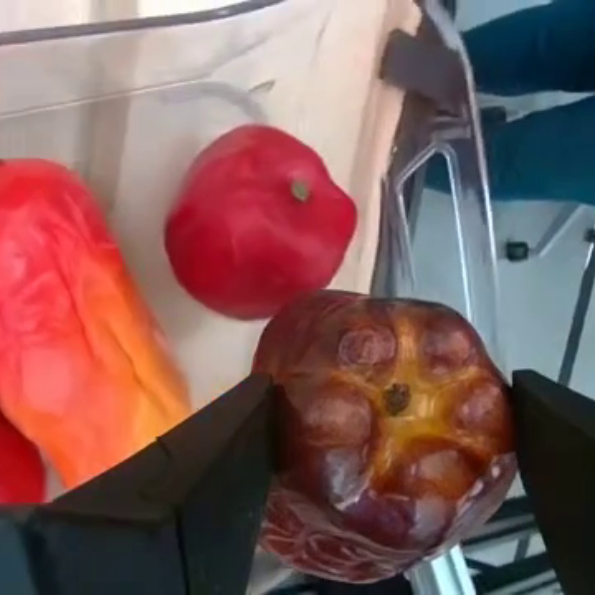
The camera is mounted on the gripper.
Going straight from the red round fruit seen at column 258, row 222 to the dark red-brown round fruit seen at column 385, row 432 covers 9.5cm.
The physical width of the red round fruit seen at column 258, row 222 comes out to 5.8cm.
